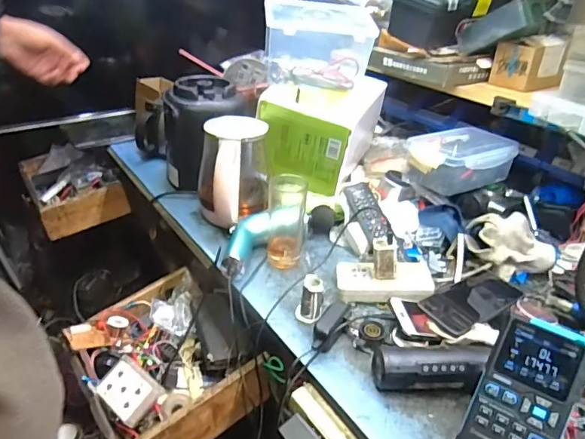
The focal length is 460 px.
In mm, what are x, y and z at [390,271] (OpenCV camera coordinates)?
(151, 80, 720)

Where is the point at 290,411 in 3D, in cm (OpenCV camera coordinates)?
(-0.3, 24.9, 59.9)

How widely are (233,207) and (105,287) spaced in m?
1.02

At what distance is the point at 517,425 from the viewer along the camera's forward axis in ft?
1.51

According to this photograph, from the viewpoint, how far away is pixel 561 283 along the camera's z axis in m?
0.77

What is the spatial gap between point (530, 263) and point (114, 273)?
1379 mm

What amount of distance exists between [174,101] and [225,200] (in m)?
0.29

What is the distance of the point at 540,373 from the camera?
471mm

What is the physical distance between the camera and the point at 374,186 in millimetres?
953

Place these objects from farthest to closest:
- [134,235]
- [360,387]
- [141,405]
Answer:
1. [134,235]
2. [141,405]
3. [360,387]

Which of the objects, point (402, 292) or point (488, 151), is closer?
point (402, 292)

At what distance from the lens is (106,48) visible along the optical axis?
1662 millimetres

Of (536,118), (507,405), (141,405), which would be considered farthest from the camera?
(536,118)

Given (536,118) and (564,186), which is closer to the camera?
(536,118)

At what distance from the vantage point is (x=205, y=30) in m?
1.85

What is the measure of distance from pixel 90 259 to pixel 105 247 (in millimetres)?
65

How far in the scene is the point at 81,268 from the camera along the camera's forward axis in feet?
5.27

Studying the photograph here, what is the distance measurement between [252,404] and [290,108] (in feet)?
1.75

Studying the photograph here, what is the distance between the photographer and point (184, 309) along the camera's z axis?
0.85 m

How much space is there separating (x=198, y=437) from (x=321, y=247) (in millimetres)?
383

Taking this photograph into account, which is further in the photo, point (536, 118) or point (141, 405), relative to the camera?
point (536, 118)

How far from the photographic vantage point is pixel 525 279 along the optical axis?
0.79m

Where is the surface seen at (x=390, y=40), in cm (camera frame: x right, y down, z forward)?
(22.5, -40.9, 106.6)
